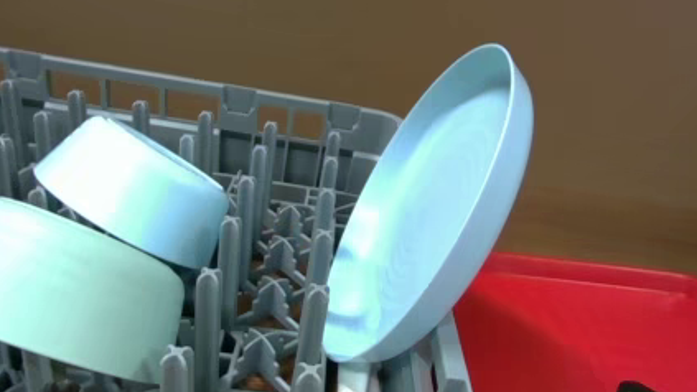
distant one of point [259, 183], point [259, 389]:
point [259, 183]
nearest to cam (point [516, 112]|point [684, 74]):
point [516, 112]
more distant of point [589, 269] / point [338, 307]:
point [589, 269]
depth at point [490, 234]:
21 cm
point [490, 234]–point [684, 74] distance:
52 cm
